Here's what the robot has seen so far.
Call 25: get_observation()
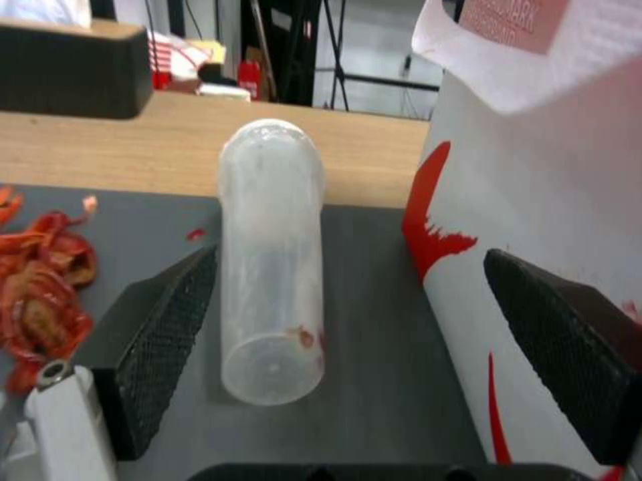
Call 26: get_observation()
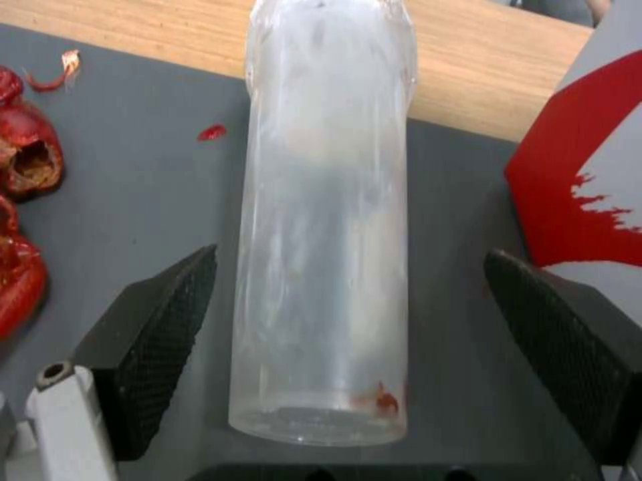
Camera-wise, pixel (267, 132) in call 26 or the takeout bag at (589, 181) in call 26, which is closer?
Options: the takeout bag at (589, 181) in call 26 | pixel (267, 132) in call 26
pixel (267, 132) in call 26
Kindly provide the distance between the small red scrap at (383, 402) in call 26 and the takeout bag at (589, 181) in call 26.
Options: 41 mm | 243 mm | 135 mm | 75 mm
135 mm
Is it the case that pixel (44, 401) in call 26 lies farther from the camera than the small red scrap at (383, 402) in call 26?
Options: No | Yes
No
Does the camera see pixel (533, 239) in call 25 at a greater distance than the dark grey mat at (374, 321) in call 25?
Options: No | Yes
No
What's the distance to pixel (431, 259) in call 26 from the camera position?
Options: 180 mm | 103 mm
180 mm
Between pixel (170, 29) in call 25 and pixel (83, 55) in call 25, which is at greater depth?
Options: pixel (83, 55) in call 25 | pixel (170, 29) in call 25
pixel (170, 29) in call 25
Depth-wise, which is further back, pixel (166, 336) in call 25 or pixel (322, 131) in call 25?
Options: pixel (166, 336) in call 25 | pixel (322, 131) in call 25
pixel (322, 131) in call 25
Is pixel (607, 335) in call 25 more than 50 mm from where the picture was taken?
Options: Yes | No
Yes
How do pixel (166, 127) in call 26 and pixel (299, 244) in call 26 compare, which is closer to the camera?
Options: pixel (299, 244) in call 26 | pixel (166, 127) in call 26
pixel (299, 244) in call 26
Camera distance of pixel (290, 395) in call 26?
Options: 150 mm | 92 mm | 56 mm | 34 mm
92 mm
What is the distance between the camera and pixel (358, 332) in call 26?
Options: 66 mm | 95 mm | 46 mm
95 mm
